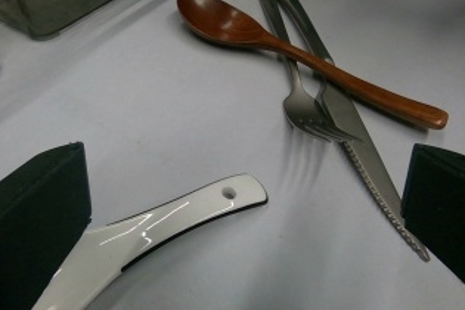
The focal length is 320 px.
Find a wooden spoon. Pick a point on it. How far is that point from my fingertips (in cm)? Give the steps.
Where the fingertips would meet: at (244, 154), depth: about 11.4 cm
Wooden spoon: at (216, 19), depth: about 21.6 cm
Ahead = object depth - fingertip depth = 21.6 - 11.4 = 10.2 cm
Right of the fingertips: about -1.0 cm
Down from the fingertips: about -8.4 cm
Straight-line distance = sqrt(ahead^2 + right^2 + down^2) = sqrt(10.2^2 + (-1.0)^2 + (-8.4)^2) = 13.3 cm
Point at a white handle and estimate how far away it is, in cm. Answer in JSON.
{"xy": [111, 247], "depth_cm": 12.8}
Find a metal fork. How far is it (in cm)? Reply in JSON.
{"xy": [307, 117], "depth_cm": 17.9}
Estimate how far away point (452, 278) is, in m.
0.132
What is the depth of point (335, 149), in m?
0.171
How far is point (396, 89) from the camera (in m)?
0.209
